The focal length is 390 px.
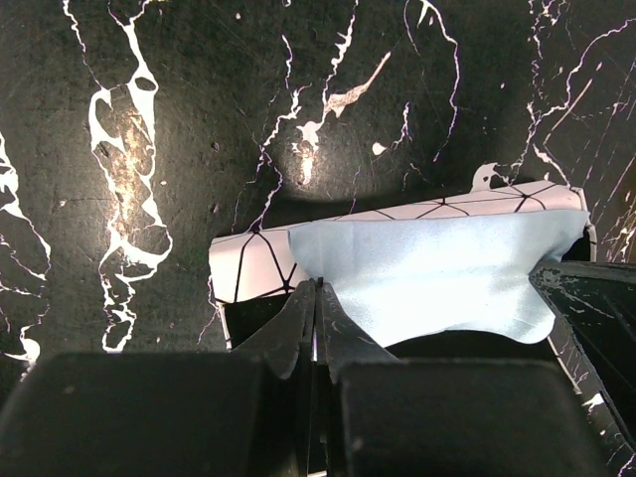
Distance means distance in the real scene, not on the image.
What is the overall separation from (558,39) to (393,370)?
20.0 cm

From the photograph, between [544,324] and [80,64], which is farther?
[544,324]

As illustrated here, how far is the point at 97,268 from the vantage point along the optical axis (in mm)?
163

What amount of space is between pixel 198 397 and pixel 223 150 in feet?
0.46

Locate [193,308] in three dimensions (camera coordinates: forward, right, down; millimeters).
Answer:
(176, -57, 30)

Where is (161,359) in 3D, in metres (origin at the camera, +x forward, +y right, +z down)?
(0.034, -0.014, 0.010)

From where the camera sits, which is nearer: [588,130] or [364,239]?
[364,239]

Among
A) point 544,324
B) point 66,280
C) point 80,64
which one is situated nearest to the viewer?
point 80,64

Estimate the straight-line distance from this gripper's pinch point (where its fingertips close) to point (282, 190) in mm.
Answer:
48

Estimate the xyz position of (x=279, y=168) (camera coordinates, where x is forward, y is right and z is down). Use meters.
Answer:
(0.165, -0.017, -0.031)

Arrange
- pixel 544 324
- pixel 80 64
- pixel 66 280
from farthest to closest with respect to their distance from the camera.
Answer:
pixel 544 324, pixel 66 280, pixel 80 64

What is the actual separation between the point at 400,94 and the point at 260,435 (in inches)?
6.23

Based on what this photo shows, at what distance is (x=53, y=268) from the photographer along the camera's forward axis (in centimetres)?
15.9

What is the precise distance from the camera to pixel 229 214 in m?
0.17

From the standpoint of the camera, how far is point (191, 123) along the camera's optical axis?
0.15 m

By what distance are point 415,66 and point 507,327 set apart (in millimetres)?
128

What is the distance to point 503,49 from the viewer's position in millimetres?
169

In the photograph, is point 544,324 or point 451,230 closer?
point 451,230

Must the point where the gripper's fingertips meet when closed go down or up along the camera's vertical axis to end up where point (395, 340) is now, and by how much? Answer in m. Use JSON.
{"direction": "down", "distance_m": 0.024}

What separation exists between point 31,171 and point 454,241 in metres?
0.17

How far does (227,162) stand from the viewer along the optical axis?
0.16m

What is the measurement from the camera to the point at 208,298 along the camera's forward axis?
176 mm

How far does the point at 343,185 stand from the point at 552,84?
10.9 centimetres

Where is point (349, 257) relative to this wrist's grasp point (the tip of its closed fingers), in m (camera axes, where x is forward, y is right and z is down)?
(0.001, 0.013, -0.013)

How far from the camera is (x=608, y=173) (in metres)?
0.20

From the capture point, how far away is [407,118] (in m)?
0.17

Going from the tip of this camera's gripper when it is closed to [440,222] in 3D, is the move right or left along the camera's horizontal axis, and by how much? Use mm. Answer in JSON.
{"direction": "right", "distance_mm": 50}
